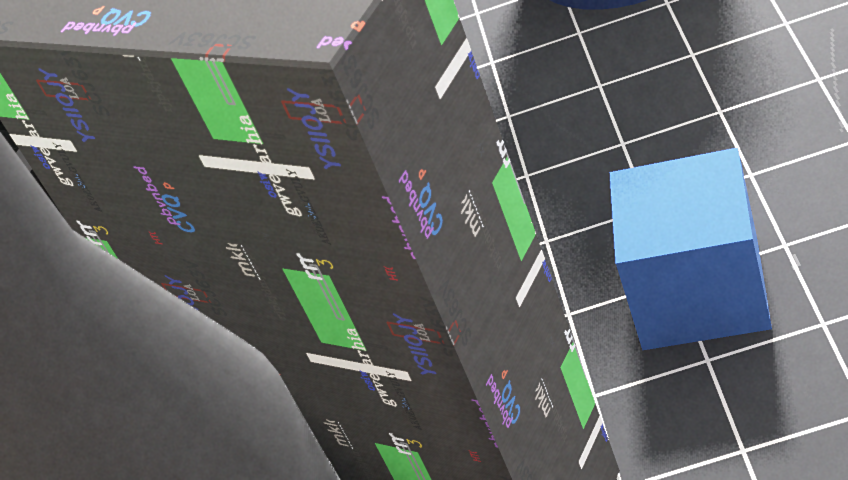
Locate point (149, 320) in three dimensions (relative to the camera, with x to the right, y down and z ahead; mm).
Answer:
(-37, 11, 198)

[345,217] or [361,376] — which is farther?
[361,376]

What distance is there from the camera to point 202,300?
12.27 inches

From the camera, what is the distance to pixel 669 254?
0.362 metres

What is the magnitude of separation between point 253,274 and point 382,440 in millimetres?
53

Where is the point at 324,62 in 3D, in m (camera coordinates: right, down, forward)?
(-0.016, -0.028, 0.237)

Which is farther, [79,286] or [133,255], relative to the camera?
[133,255]

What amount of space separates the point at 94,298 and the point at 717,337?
227 millimetres

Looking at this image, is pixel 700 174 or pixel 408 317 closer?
pixel 408 317

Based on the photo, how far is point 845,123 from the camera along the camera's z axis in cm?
42.4

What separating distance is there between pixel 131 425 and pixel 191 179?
0.310 ft

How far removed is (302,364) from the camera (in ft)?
1.028

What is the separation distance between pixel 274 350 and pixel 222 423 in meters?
0.113

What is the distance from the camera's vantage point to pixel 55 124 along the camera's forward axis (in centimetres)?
28.5

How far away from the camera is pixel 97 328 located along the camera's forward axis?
0.620 feet

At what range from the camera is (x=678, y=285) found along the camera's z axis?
37.0 centimetres

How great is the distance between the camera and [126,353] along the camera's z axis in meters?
0.192
